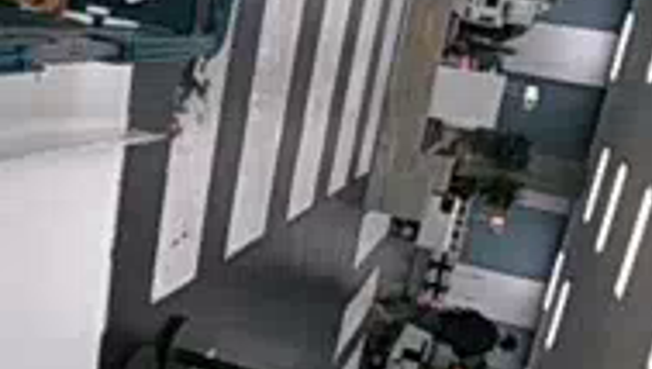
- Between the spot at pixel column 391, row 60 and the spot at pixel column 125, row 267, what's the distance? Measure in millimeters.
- approx. 4360 mm
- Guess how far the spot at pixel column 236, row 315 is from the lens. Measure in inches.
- approx. 149.1 in
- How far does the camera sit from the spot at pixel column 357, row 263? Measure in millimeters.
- approx. 7257 mm
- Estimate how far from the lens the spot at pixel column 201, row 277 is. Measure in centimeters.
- approx. 318.2 cm
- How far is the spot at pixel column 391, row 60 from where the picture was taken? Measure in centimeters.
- approx. 644.3 cm
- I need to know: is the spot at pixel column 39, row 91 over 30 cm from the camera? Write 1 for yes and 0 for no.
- 1
